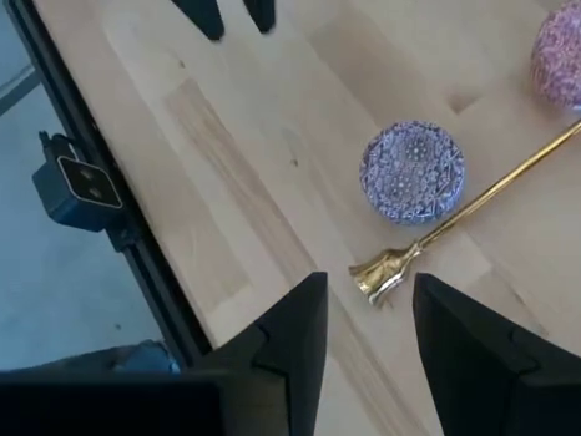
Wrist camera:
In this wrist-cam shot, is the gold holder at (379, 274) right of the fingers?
Yes.

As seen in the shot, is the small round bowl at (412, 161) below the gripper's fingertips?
No.

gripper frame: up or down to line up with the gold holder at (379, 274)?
Down.

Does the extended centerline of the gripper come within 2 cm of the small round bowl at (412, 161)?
No.

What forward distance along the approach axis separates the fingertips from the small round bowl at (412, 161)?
14.5 cm.

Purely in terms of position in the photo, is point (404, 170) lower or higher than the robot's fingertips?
Higher.

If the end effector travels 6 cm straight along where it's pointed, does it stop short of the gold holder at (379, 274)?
Yes.

